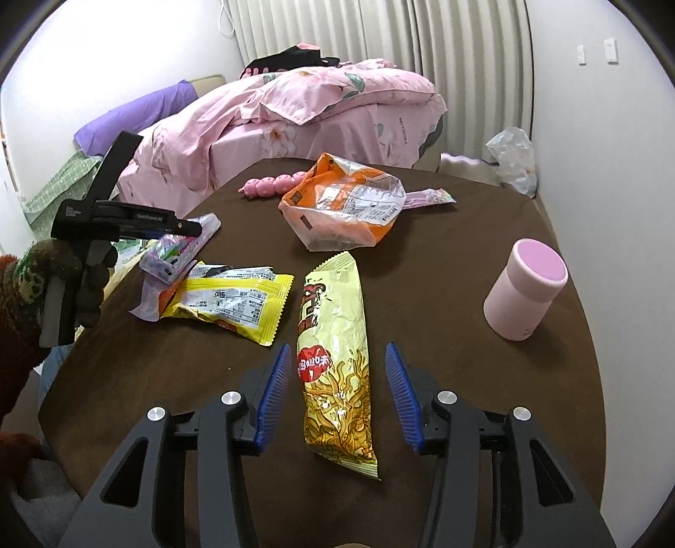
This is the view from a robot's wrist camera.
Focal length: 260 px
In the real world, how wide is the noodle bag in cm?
4.1
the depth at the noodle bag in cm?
14.1
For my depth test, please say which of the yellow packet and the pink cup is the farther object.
yellow packet
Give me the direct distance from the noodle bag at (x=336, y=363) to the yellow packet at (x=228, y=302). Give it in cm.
10.9
